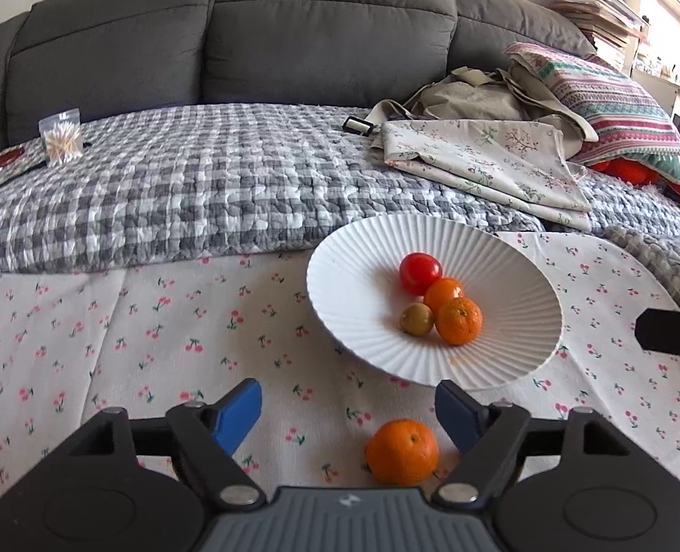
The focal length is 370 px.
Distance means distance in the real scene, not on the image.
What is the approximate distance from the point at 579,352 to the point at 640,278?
177 mm

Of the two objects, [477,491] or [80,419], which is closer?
[477,491]

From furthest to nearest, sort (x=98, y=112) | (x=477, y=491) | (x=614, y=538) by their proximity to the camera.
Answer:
(x=98, y=112), (x=477, y=491), (x=614, y=538)

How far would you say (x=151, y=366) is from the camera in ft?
0.845

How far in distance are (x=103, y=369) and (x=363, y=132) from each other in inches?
20.39

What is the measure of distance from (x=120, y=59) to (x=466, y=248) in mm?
866

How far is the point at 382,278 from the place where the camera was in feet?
1.113

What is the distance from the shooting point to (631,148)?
1.620 ft

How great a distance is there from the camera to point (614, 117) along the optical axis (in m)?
0.514

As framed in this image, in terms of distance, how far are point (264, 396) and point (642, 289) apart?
0.434 meters

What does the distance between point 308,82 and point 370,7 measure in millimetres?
253

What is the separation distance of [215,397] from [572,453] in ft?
0.764

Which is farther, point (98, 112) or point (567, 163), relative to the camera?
point (98, 112)

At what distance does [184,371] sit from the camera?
0.845 feet

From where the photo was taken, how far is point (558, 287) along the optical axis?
367 mm

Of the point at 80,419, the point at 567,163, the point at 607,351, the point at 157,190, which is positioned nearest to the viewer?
the point at 80,419

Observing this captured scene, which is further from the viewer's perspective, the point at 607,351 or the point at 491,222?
the point at 491,222

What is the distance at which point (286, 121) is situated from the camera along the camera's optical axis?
2.132 feet

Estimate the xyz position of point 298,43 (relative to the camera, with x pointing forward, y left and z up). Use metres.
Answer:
(0.716, 0.094, 0.525)

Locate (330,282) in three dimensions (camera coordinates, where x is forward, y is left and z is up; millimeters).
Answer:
(302, 8, -6)

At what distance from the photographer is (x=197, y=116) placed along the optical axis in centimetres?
65.0

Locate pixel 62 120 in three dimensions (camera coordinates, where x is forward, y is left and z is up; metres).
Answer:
(0.415, 0.426, 0.246)

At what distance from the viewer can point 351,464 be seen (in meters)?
0.210
